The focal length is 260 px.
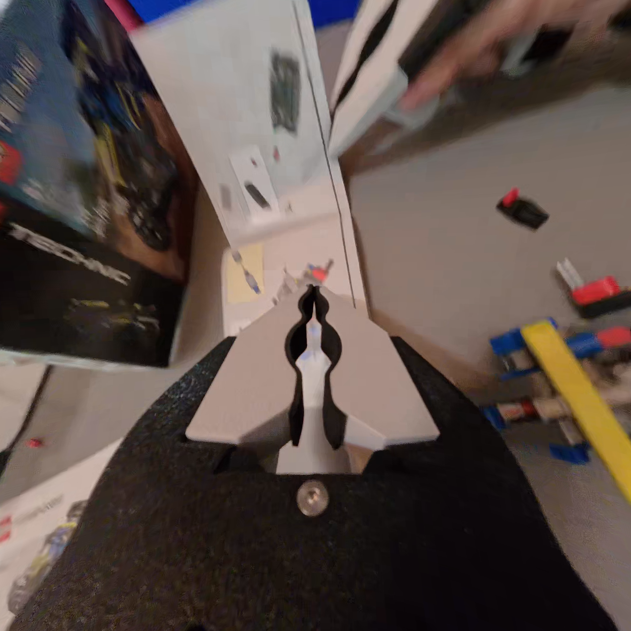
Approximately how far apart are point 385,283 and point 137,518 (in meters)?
0.162

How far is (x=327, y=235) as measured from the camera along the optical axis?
7.62 inches

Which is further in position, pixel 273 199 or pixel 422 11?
pixel 273 199

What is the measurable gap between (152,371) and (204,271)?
0.092 metres

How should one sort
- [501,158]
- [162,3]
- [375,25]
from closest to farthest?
[375,25] → [501,158] → [162,3]

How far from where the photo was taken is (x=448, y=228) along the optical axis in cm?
17.6

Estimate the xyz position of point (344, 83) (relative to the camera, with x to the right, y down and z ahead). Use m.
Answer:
(0.019, -0.147, 0.168)

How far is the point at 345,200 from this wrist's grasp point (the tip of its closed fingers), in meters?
0.090

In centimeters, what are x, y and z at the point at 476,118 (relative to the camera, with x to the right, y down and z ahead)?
(11.8, -14.4, 19.4)

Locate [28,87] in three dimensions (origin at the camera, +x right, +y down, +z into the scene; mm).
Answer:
(-150, -119, 139)

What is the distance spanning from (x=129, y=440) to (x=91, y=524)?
0.055ft

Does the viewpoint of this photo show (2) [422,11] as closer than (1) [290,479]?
No

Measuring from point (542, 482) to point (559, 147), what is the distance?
0.648 ft

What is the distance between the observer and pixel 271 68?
162 mm

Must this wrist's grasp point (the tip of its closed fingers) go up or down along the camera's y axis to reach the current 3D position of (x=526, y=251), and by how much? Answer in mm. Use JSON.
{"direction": "up", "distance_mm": 23}

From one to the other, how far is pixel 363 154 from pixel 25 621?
0.263 metres

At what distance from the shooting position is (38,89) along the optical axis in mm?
143

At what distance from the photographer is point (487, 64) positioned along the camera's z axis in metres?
0.162

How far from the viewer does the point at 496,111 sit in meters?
0.191

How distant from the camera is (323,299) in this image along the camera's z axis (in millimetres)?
120

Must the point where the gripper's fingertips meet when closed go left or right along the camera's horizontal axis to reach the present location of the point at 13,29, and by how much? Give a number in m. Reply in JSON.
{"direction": "left", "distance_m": 0.156}

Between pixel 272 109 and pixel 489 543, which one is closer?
pixel 489 543

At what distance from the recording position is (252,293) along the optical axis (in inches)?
7.56

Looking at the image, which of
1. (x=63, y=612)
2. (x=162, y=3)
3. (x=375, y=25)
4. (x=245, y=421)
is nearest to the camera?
(x=63, y=612)

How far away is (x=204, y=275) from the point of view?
0.753 feet

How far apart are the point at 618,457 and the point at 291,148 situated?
222 millimetres

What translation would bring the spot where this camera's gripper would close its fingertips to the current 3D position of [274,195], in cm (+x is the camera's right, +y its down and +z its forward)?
(-3.2, -8.0, 5.5)
